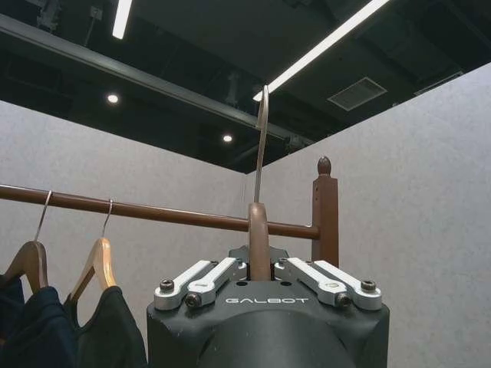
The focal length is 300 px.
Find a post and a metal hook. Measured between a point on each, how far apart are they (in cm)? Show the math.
Post: at (324, 191), depth ≈ 56.5 cm
Metal hook: at (47, 201), depth ≈ 46.9 cm
Gap in the image plane ≈ 46.4 cm
Depth gap = 56.5 − 46.9 = 9.6 cm
Total distance = √(gap in the image plane² + depth gap²) = √(46.4² + 9.6²) = 47.4 cm
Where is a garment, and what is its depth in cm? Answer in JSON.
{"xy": [110, 339], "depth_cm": 30.9}
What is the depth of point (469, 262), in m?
1.04
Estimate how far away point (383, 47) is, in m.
3.16
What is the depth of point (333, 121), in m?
4.94
